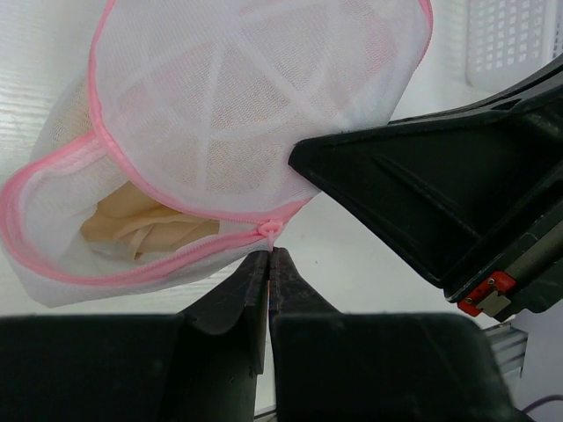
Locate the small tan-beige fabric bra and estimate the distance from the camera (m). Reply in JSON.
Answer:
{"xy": [145, 230], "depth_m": 0.178}

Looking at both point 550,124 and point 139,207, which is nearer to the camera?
point 550,124

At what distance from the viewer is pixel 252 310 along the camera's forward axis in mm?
80

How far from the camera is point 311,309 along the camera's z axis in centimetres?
8.1

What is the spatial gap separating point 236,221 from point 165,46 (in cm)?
7.9

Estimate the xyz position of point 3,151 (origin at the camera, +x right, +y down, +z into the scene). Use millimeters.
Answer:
(-165, -38, 200)

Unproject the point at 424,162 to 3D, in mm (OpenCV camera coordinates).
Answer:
(54, -21, 131)

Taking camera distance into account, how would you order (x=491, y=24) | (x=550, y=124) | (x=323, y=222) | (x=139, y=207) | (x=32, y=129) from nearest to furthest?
(x=550, y=124) < (x=139, y=207) < (x=32, y=129) < (x=323, y=222) < (x=491, y=24)

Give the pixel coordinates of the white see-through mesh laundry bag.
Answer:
[247,79]

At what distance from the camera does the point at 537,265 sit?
0.363 feet

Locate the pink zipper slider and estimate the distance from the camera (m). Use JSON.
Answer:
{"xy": [270, 230], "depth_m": 0.151}

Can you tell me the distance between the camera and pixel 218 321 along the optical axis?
0.071m

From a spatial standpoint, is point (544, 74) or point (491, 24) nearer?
point (544, 74)

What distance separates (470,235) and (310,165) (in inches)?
2.68

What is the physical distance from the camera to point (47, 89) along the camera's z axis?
8.17 inches

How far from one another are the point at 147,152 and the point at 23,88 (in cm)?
11.7

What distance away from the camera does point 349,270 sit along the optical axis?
370 mm

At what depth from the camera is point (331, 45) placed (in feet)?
0.479

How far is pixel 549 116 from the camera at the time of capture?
10.6cm

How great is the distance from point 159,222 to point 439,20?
403 mm
